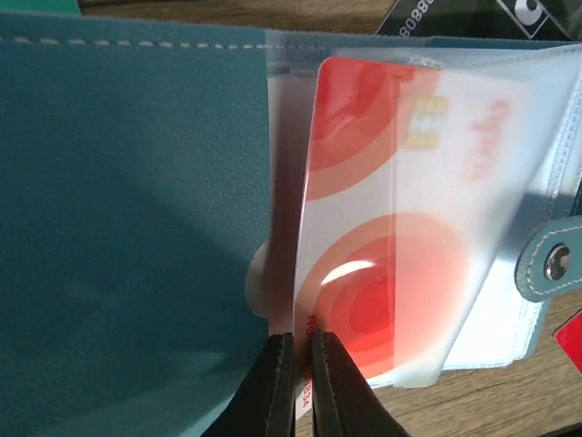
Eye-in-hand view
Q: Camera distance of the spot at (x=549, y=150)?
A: Approximately 9 cm
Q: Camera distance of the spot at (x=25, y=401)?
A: Approximately 8 cm
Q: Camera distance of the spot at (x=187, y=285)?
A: Approximately 8 cm
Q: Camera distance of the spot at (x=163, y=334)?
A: Approximately 9 cm
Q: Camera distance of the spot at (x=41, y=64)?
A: Approximately 7 cm
